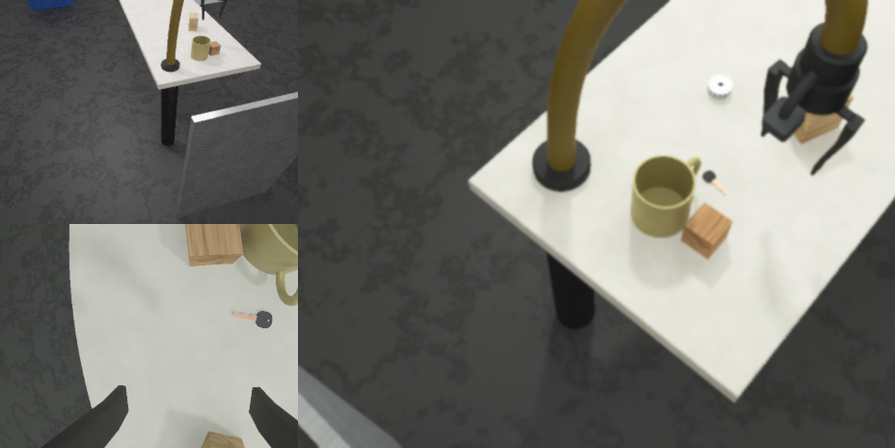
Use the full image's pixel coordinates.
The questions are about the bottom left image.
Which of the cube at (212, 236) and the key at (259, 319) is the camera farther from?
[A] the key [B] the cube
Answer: [A] the key
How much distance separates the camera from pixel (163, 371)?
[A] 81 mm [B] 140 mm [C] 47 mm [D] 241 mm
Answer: [D] 241 mm
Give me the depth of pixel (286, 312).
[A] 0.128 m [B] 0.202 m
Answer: [B] 0.202 m
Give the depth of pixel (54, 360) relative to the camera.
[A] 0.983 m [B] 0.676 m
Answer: [A] 0.983 m
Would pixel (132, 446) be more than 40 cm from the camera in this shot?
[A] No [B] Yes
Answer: [A] No
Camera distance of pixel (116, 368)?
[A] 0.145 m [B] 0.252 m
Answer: [B] 0.252 m
